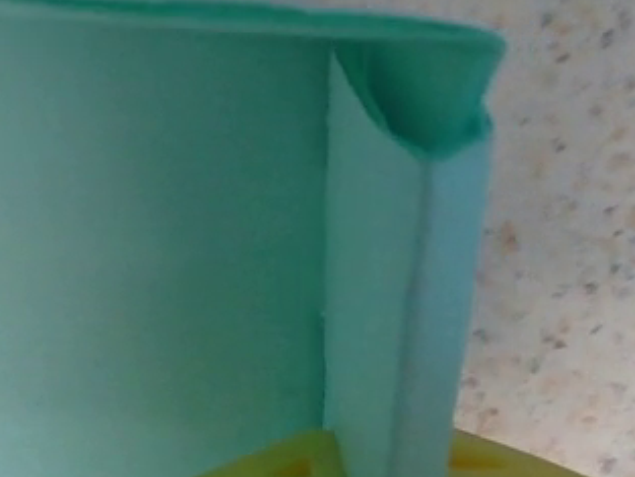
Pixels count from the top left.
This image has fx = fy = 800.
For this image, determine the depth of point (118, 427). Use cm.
About 11 cm from the camera.
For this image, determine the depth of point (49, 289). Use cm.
About 10 cm from the camera.
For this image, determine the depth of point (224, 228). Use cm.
About 10 cm from the camera.
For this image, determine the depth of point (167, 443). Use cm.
About 11 cm from the camera.
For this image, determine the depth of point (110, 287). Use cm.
About 10 cm from the camera.
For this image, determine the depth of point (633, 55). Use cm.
About 12 cm from the camera.
